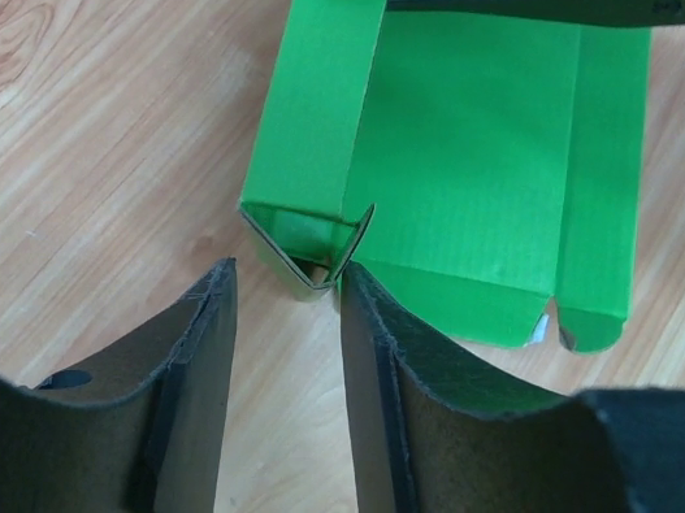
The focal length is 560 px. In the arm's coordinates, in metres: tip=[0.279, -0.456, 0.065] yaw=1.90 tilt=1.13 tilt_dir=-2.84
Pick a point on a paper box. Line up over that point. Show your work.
Paper box: at (445, 169)
Where the gripper would land: (275, 289)
Offset right in the image ≈ 0.060 m
Offset up in the image ≈ 0.044 m
Image right, in the arm's axes = (cos(yaw), sin(yaw)) = (cos(1.90), sin(1.90)) = (-0.323, 0.946)
Image up, in the arm's axes = (-sin(yaw), cos(yaw)) = (-0.946, -0.323)
Move = offset right × image right + offset up × image up = 0.060 × (-0.323, 0.946) + 0.044 × (-0.946, -0.323) = (-0.061, 0.043) m
New position = tip + move = (0.279, -0.456) + (-0.061, 0.043) = (0.218, -0.413) m
Distance to move = √((-0.061)² + 0.043²) = 0.075 m
Lined up to begin with (within 0.02 m)? 0.075 ≥ 0.02, so no
